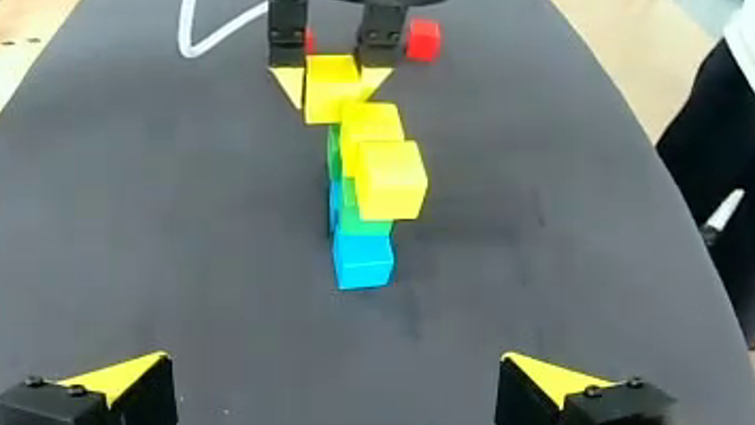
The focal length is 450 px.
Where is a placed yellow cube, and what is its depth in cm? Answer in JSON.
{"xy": [330, 75], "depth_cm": 25.5}
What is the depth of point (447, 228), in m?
0.31
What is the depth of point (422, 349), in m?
0.25
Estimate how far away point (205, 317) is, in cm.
25.3
